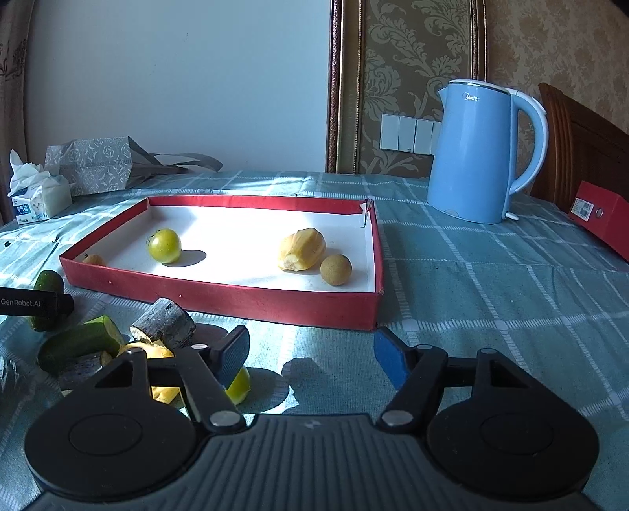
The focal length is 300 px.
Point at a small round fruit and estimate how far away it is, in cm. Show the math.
Position in the image: (335, 269)
Endpoints: (320, 270), (352, 270)
Apparent size = 352 - 320 = 32 px
True size: about 2.7 cm
Distance from the camera = focal length * true size / apparent size = 300 * 2.7 / 32 = 25.3 cm
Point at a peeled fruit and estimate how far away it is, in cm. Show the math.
Position in the image: (301, 249)
Endpoints: (278, 255), (326, 245)
Apparent size = sqrt((326 - 278)^2 + (255 - 245)^2) = 49 px
True size: about 4.6 cm
Distance from the camera = focal length * true size / apparent size = 300 * 4.6 / 49 = 28.2 cm
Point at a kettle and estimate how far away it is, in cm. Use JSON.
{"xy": [477, 151], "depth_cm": 38.9}
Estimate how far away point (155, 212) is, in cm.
38.5
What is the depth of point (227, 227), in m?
0.353
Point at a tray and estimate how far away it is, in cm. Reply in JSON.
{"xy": [275, 300], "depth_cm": 20.0}
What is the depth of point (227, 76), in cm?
65.6
